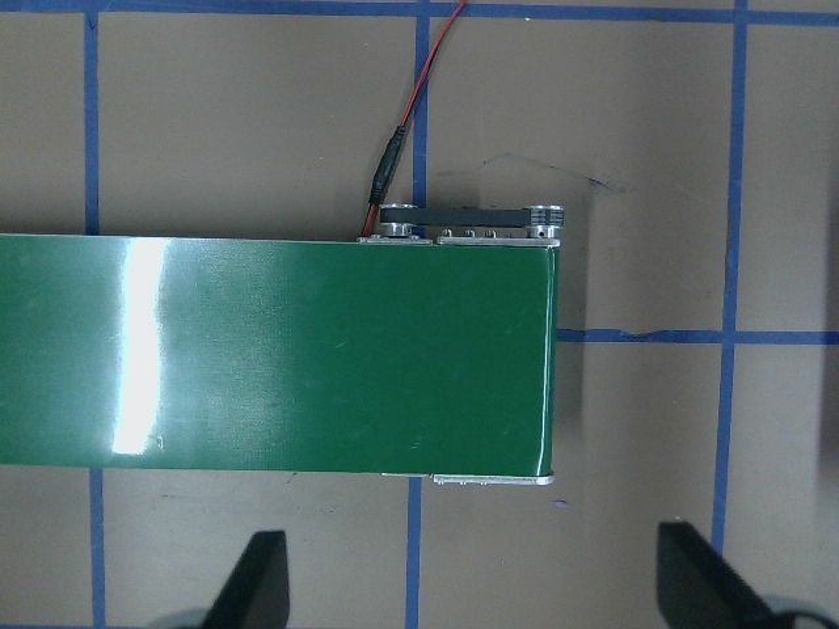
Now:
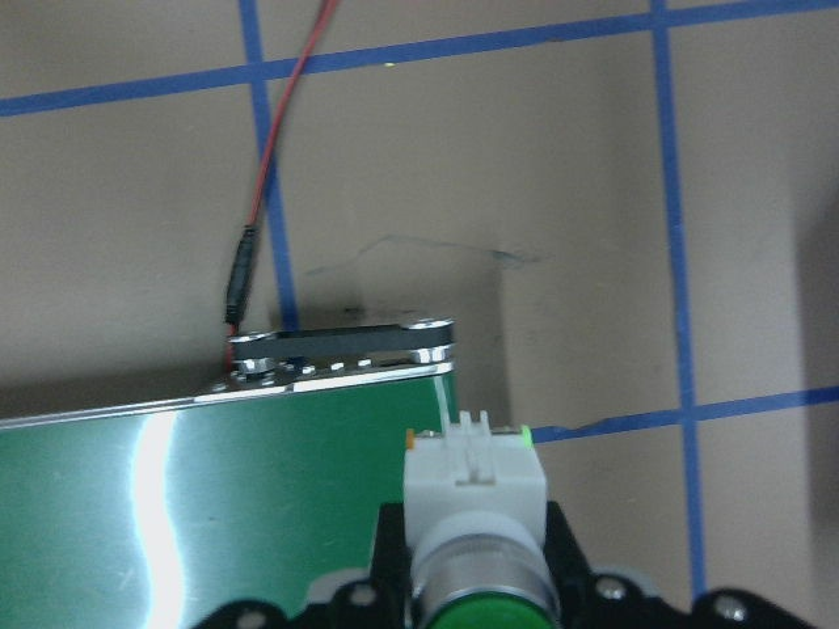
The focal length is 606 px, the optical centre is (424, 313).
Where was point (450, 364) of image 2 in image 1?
[559, 241]
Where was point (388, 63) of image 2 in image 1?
[527, 18]
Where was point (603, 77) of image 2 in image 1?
[693, 55]
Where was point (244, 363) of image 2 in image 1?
[390, 225]
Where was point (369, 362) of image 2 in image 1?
[494, 233]
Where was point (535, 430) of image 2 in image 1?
[603, 331]
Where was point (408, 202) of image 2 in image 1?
[527, 129]
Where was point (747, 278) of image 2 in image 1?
[788, 230]
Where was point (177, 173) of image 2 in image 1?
[348, 79]
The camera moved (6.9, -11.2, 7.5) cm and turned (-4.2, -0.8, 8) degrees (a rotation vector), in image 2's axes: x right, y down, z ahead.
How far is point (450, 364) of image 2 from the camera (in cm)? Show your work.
In image 1: (559, 241)
Lens distortion: small
Without the rotation = (559, 241) rotated by (4.2, 0.8, -8) degrees = (555, 176)
Disparity in y = 176 - 364 = -188 px
Pixels from centre = 176 - 313 = -137 px
Depth = (focal length * move down - pixels from centre * move ahead) / disparity = (606 * (-11.2) - (-137) * 7.5) / (-188) = (-6787.2 - (-1027.5)) / (-188) = -5759.7 / (-188) = 30.6 cm
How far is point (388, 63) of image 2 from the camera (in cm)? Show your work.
In image 1: (527, 18)
Lens distortion: small
Without the rotation = (527, 18) rotated by (4.2, 0.8, -8) degrees = (493, -52)
Disparity in y = -52 - 63 = -115 px
Pixels from centre = -52 - 313 = -365 px
Depth = (focal length * move down - pixels from centre * move ahead) / disparity = (606 * (-11.2) - (-365) * 7.5) / (-115) = (-6787.2 - (-2737.5)) / (-115) = -4049.7 / (-115) = 35.2 cm
